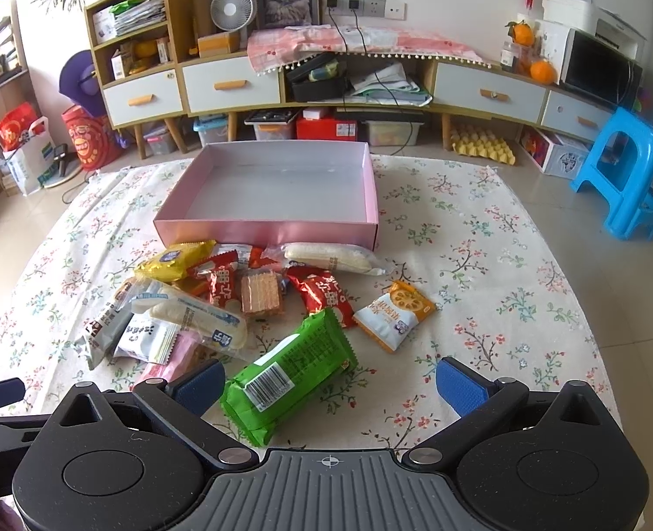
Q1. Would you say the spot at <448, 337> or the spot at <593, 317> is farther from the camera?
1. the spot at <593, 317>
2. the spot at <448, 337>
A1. 1. the spot at <593, 317>

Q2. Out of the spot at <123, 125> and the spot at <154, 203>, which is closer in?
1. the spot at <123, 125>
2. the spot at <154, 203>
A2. 2. the spot at <154, 203>

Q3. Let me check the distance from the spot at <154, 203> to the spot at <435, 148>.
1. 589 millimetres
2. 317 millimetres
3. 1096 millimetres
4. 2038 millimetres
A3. 3. 1096 millimetres

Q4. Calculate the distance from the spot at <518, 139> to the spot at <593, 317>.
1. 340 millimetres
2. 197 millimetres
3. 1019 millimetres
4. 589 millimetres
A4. 3. 1019 millimetres

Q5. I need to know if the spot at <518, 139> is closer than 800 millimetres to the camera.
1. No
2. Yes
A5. 1. No

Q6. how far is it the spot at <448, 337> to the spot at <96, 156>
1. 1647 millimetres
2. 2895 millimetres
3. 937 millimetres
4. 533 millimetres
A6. 1. 1647 millimetres

